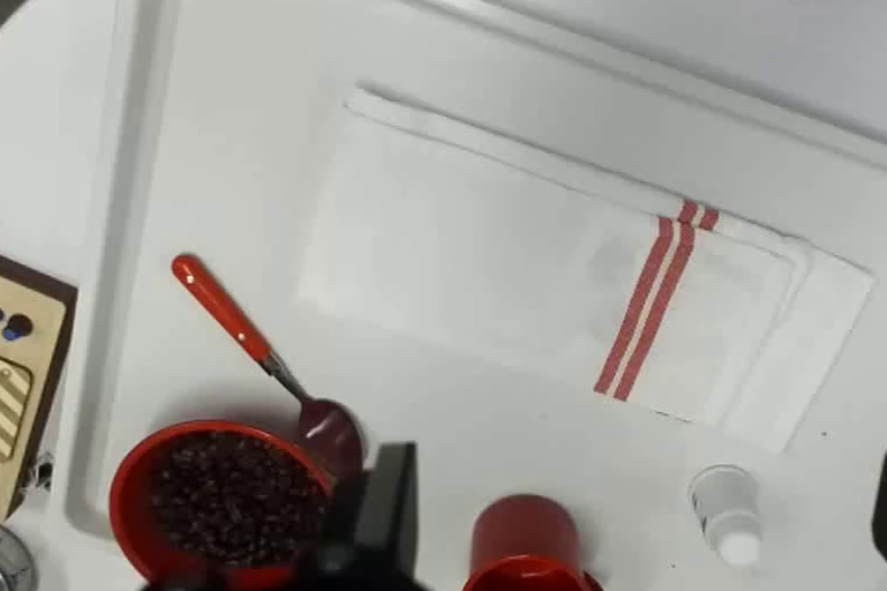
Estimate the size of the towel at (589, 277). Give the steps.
Physical size ≈ 35.5 cm
Endpoints: (321, 195), (836, 353)
Apparent size = √((836 - 321)² + (353 - 195)²) = 539 px
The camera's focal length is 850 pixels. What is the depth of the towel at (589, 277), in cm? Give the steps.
Depth = focal length · physical size / apparent size = 850 · 35.5 / 539 = 56.0 cm
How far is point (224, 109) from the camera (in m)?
0.52
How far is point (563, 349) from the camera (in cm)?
57.8
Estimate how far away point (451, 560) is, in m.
0.66
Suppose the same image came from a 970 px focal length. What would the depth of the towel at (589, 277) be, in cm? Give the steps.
Depth = focal length · physical size / apparent size = 970 · 35.5 / 539 = 63.9 cm
